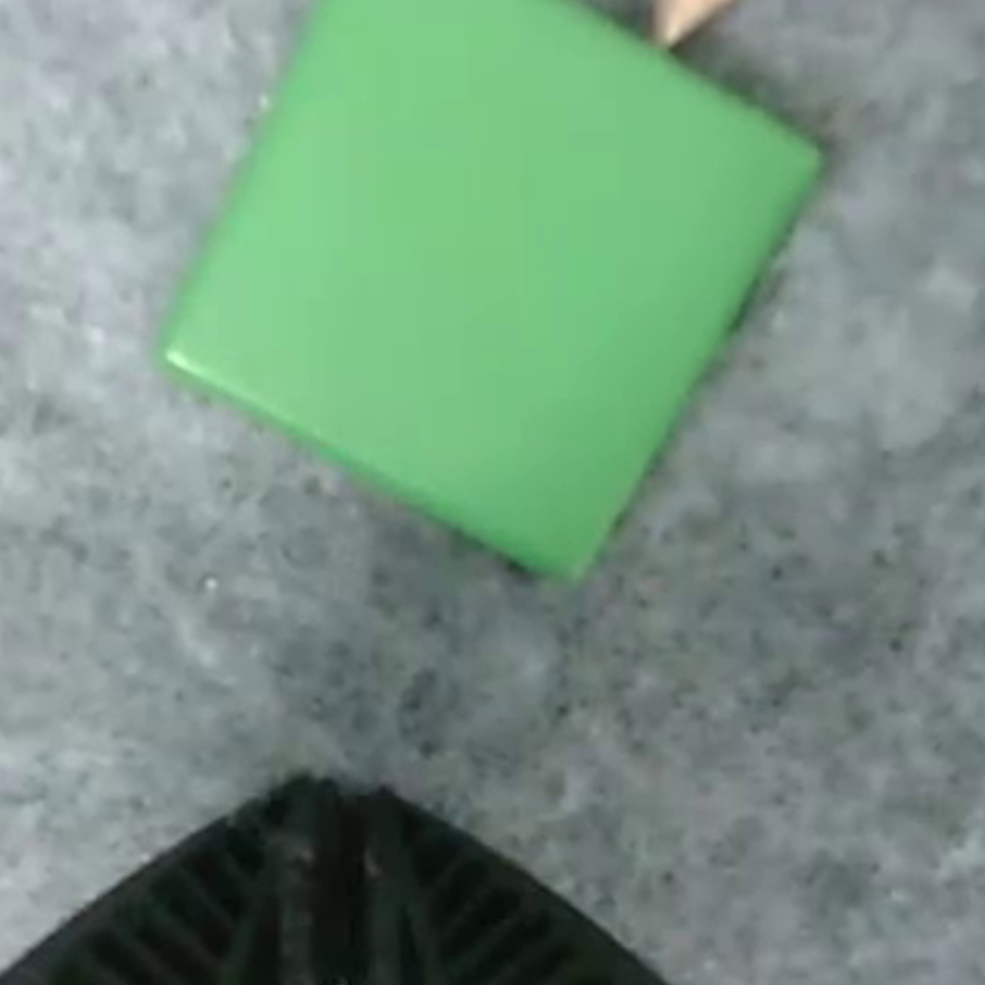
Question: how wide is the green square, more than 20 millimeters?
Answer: yes

